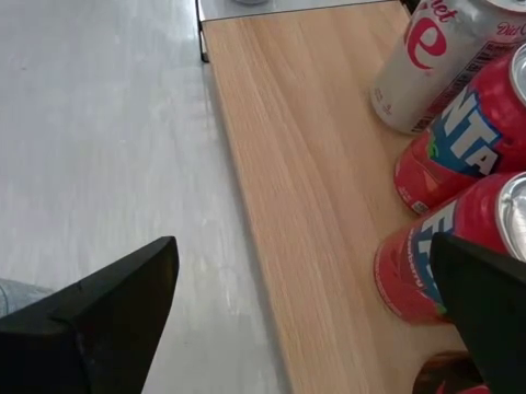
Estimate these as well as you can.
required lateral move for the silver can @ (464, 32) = right
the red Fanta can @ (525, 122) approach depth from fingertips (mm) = 75
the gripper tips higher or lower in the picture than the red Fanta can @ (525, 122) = lower
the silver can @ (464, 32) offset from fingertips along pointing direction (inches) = 4.9
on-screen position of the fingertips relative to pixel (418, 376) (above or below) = above
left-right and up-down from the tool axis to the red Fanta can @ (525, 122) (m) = 0.113 to the right and 0.030 up
